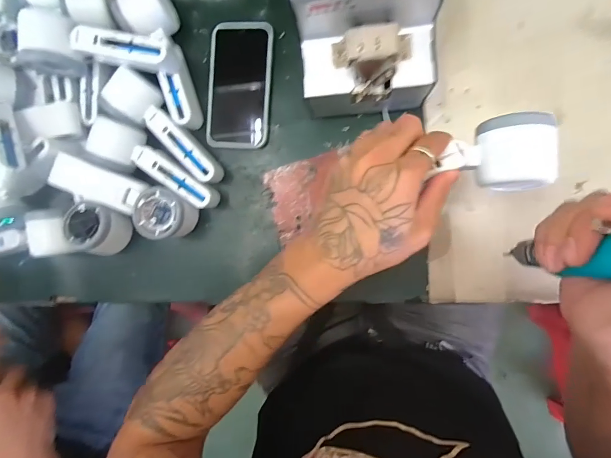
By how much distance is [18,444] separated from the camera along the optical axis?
39.4cm

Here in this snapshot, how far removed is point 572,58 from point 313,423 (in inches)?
19.25

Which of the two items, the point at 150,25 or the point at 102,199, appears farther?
the point at 102,199

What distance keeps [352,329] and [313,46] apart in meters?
0.406

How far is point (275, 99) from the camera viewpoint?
0.424 m

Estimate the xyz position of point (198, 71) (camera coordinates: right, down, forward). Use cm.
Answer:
(-13.5, -19.9, 43.4)

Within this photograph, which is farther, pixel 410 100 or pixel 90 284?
pixel 90 284

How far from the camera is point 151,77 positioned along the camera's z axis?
399 mm

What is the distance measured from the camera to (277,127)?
426 mm

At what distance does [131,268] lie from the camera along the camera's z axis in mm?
459

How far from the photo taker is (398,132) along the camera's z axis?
10.19 inches

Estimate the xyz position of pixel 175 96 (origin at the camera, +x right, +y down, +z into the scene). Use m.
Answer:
(-0.150, -0.152, 0.397)

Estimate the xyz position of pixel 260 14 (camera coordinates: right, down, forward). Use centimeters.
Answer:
(-5.7, -27.1, 43.5)

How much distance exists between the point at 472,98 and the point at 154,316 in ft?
2.133

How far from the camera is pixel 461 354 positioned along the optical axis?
535 mm

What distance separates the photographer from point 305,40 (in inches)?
13.13

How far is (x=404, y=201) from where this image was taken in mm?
245

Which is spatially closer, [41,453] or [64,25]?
[64,25]

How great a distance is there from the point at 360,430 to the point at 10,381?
1.306 ft

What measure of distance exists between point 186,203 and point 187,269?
11.2cm

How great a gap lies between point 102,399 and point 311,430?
1.462 ft
